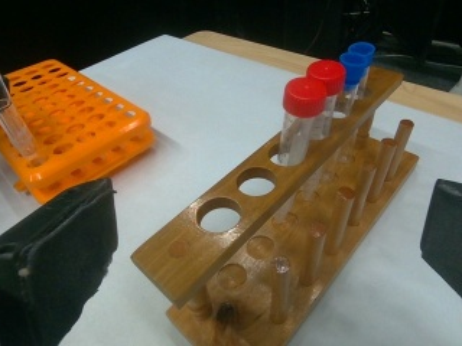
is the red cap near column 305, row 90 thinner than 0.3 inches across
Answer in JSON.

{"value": false}

